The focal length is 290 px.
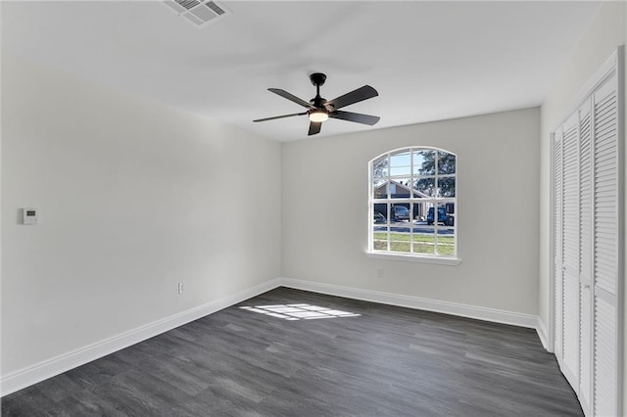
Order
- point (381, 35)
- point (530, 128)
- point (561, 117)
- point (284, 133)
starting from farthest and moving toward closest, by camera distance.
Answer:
point (284, 133) > point (530, 128) > point (561, 117) > point (381, 35)

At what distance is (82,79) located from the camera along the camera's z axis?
2.68m

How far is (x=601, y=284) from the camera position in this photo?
168cm

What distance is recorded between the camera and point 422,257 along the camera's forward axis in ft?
13.3

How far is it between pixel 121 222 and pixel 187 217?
30.2 inches

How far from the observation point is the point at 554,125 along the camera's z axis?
267cm

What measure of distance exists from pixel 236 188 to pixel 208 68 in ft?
6.98

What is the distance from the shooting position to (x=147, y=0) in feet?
5.42

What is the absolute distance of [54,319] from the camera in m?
2.50

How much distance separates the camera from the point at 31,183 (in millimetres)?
2381

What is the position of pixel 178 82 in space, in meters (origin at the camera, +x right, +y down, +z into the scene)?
(-1.26, -1.18, 2.76)

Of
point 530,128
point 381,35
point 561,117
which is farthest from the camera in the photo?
point 530,128

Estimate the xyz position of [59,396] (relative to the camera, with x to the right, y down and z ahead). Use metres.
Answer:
(-1.92, 1.42, 2.22)

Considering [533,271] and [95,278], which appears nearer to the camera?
[95,278]

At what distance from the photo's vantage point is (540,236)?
3357mm

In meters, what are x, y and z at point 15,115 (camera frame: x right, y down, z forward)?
(-2.31, -0.73, 2.28)

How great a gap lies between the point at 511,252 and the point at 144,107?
4.53 metres

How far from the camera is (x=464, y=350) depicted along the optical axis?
2908 mm

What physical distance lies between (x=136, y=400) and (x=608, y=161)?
11.2 ft

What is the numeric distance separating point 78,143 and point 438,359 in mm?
3848

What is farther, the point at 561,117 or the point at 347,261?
the point at 347,261

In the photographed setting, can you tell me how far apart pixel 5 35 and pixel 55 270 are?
178 cm
